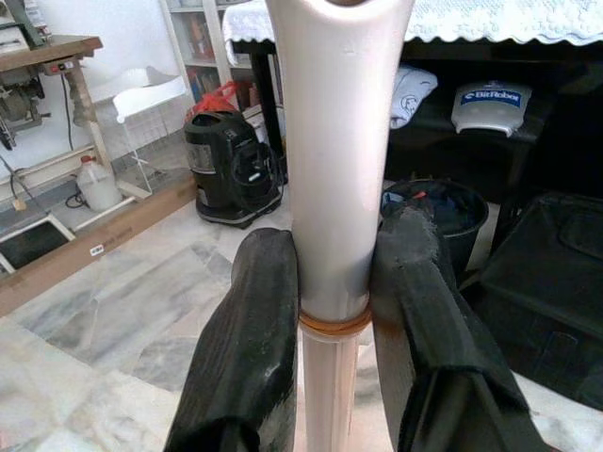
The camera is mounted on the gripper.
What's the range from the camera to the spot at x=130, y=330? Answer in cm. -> 117.3 centimetres
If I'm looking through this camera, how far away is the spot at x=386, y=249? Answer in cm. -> 8.6 centimetres
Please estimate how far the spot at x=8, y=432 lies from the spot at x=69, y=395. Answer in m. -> 0.143 metres
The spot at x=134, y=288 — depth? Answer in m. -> 1.313 metres
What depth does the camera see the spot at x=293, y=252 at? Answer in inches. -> 3.5 inches
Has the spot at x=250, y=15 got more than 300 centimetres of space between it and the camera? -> no
